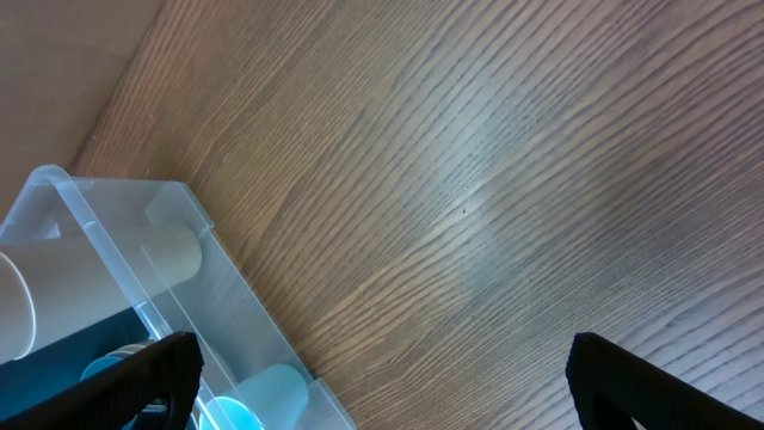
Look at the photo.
- forward distance from fingertips along the approach axis to the container @ [54, 216]: 0.252 meters.
- the container @ [54, 216] left-right offset relative to the gripper: Left by 0.306 meters.
